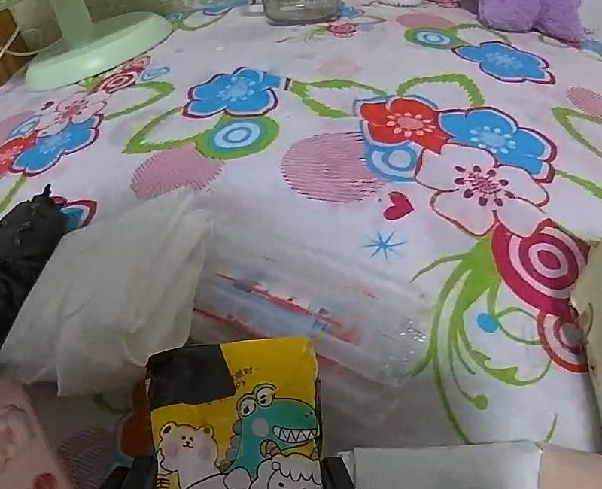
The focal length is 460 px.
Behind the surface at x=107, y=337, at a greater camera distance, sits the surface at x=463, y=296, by 2.1 inches.
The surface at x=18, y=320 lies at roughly 6.0 inches from the camera.
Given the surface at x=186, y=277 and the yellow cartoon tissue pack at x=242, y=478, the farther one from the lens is the surface at x=186, y=277.
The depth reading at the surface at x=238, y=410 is 4.2 inches.
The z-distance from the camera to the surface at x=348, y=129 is 10.3 inches.
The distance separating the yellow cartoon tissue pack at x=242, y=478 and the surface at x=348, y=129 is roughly 8.3 inches.
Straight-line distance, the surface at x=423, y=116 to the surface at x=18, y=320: 9.5 inches.
